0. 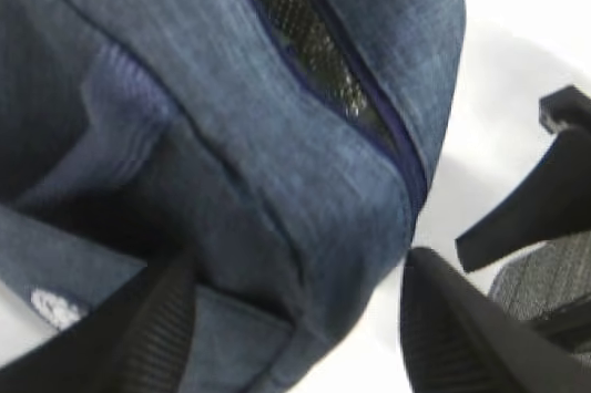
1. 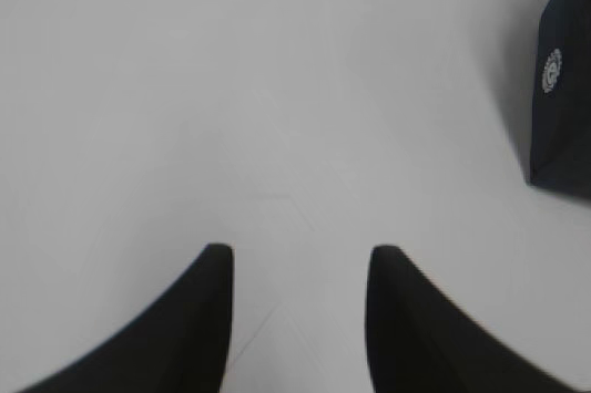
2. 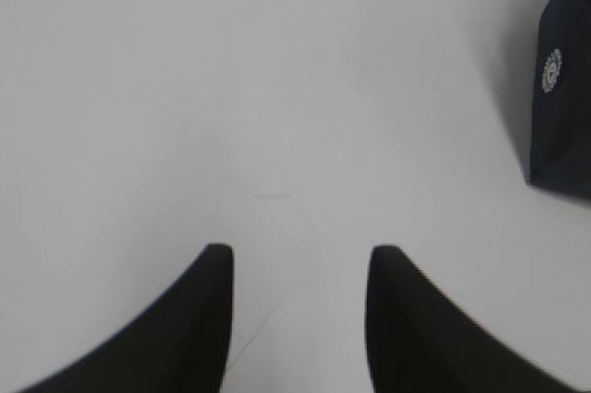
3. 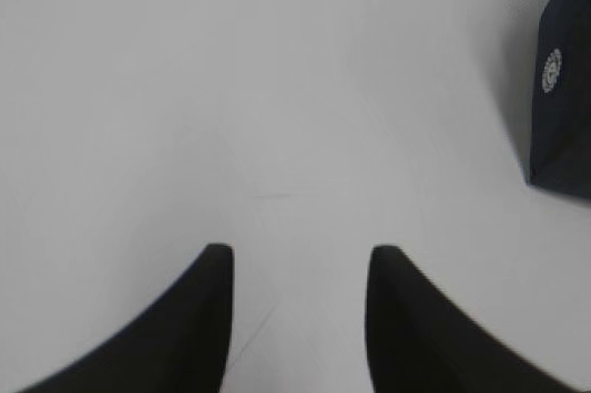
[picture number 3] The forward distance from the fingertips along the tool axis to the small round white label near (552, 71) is 30.7 cm.
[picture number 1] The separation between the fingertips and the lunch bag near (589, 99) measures 30.9 cm.
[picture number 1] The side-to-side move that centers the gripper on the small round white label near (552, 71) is 19.6 cm to the right.
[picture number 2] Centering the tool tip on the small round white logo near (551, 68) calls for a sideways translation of 19.7 cm to the right.
